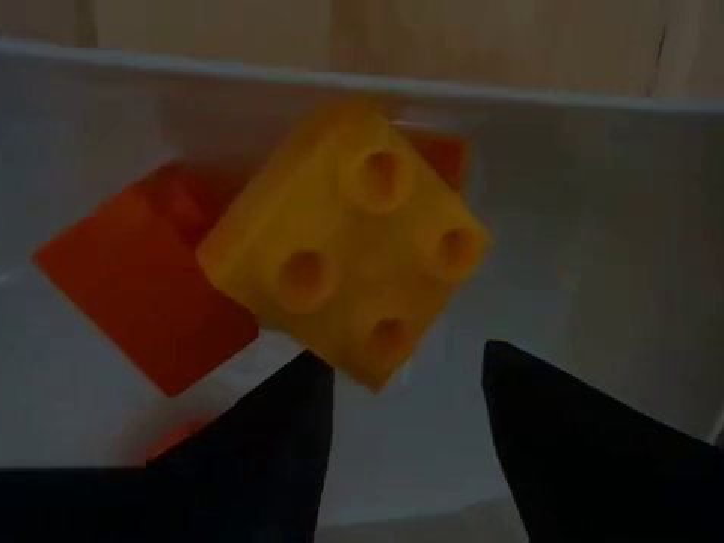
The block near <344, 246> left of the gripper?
yes
